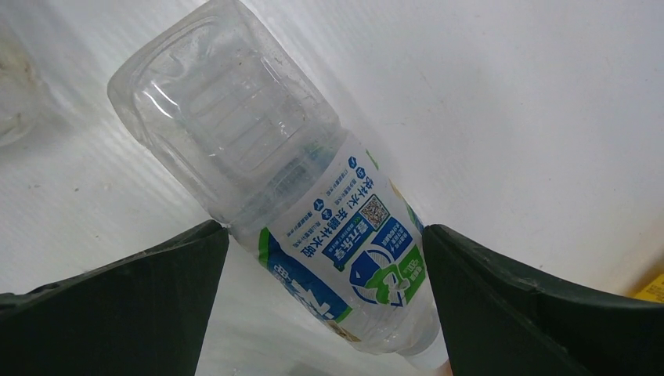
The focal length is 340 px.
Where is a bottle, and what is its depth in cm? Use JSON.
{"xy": [220, 105], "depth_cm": 12.5}
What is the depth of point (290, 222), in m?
0.121
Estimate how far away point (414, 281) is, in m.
0.142
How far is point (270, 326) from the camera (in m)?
0.207
